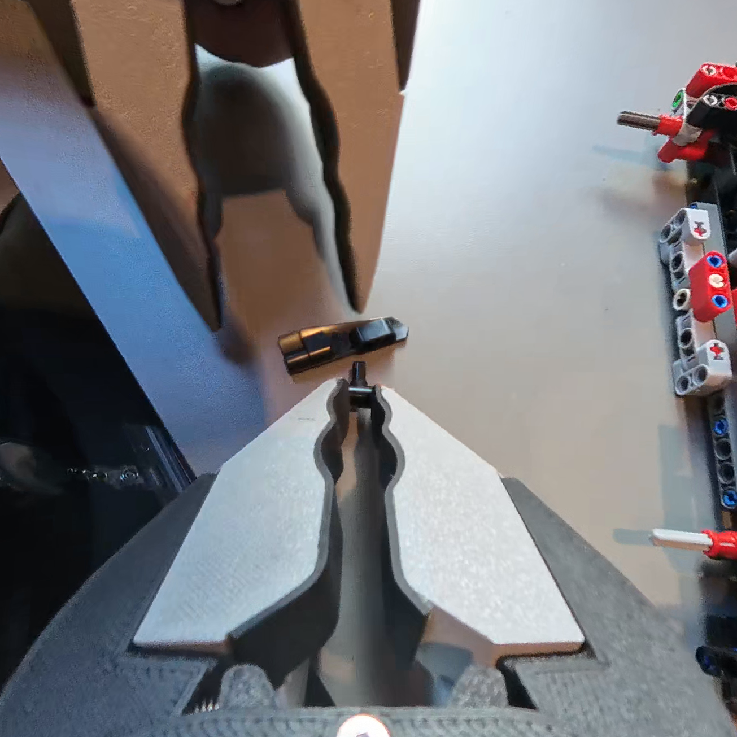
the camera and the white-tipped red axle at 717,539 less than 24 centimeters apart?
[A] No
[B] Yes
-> B
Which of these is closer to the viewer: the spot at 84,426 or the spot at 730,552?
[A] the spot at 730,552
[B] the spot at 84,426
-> A
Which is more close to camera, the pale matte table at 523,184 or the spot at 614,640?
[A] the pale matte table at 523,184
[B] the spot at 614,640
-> B
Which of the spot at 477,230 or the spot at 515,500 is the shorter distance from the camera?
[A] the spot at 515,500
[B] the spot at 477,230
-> A
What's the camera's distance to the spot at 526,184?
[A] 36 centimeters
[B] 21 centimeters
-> B
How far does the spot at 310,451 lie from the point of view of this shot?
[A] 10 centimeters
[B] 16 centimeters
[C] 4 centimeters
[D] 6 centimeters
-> A
